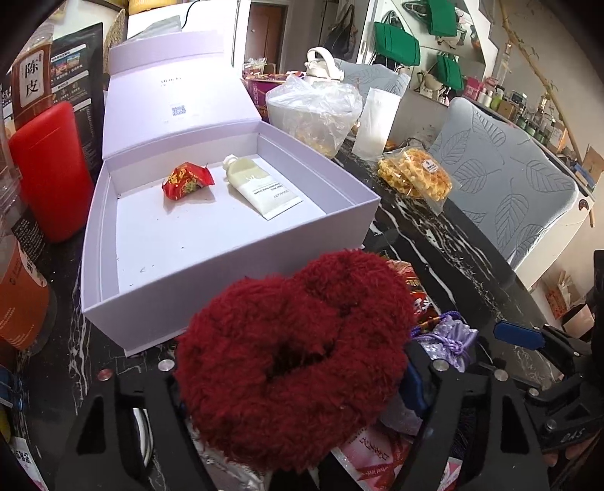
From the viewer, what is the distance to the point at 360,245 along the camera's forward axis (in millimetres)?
214

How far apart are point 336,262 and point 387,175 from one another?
0.883 feet

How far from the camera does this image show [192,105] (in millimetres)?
246

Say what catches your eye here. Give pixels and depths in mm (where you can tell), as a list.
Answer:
- red plush heart [298,359]: 67 mm
- white box [227,280]

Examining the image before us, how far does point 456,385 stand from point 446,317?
7.6cm

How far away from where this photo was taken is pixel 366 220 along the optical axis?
186 mm

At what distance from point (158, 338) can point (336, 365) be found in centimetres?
12.6

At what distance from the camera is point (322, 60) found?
37.5 centimetres

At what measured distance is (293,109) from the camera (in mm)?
259

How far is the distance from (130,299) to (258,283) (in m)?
0.078

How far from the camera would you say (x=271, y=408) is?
5.3cm

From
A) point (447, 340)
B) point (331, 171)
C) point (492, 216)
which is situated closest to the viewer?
point (447, 340)

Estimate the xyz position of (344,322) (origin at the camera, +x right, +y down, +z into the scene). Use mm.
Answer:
(15, 23, 76)

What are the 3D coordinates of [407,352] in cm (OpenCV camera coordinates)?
(4.2, 3.8, 7.9)

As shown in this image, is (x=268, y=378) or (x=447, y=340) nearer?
(x=268, y=378)

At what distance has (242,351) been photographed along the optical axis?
0.198 feet

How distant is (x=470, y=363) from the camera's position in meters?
0.101

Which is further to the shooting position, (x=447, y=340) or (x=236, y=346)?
(x=447, y=340)
